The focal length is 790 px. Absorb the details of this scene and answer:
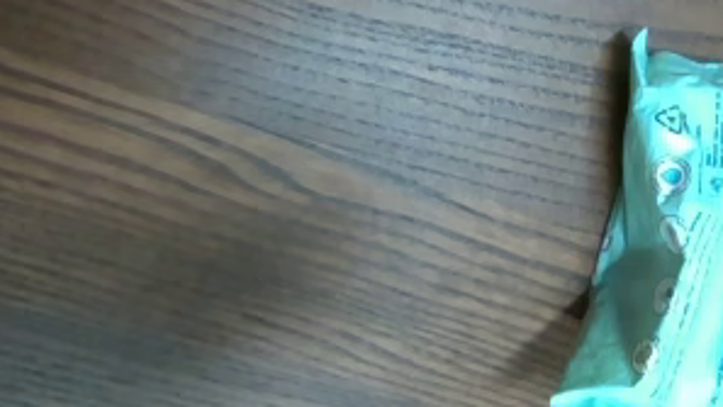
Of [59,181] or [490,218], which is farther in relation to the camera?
[490,218]

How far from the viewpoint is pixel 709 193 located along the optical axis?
0.233 metres

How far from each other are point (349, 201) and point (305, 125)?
0.027 m

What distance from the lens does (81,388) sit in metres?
0.244

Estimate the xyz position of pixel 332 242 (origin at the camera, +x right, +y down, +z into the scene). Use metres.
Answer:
(-0.009, 0.012, 0.249)

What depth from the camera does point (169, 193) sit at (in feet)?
0.784

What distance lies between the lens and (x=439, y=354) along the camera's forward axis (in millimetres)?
261

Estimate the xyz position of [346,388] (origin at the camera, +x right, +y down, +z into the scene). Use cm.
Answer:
(-0.5, 6.1, 25.8)

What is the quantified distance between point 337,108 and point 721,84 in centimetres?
12.3

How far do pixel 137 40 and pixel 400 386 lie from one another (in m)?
0.134

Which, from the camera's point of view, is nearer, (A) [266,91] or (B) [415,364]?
(A) [266,91]

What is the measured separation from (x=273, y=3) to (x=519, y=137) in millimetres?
86

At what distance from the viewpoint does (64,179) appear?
0.234 meters

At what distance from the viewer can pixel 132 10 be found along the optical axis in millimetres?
230

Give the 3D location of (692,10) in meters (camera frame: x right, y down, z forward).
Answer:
(0.109, -0.063, 0.257)

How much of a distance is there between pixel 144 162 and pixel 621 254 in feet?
0.501

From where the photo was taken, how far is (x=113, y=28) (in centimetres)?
23.0

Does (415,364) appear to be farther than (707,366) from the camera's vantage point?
Yes

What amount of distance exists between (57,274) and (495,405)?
0.147 m

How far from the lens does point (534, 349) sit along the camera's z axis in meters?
0.267

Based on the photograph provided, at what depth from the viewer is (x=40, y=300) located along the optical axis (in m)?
0.238
